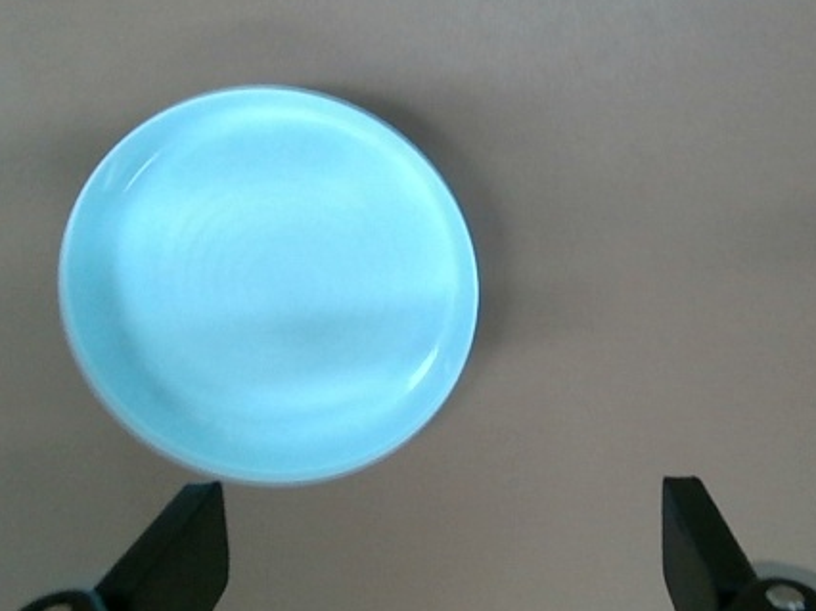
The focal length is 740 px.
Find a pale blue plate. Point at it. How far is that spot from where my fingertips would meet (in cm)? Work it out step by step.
Where the fingertips would meet: pixel (444, 493), depth ≈ 16.4 cm
Pale blue plate: pixel (269, 295), depth ≈ 35.3 cm
Forward = object depth - fingertip depth = 35.3 - 16.4 = 18.9 cm
Right of the fingertips ≈ -9.6 cm
Down from the fingertips ≈ -2.5 cm
Total distance = √(forward² + right² + down²) = √(18.9² + (-9.6)² + (-2.5)²) = 21.3 cm
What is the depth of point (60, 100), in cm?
32.6
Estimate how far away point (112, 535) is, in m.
0.38
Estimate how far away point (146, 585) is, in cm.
11.5
